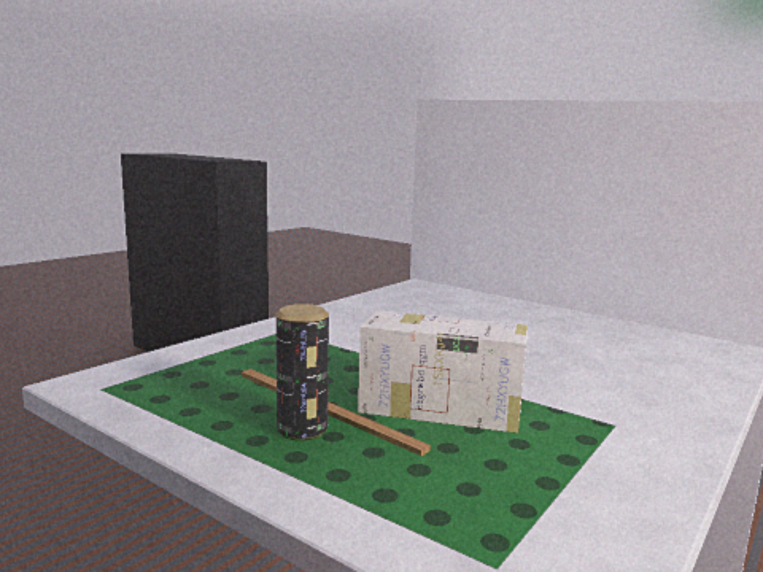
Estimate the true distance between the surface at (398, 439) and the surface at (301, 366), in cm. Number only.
13
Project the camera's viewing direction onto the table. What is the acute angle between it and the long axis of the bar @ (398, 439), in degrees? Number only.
48
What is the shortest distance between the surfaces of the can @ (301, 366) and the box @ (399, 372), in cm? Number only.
5
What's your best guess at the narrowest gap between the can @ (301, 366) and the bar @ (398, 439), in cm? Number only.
2
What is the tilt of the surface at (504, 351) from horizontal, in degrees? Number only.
90
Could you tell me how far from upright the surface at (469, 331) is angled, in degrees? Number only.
88
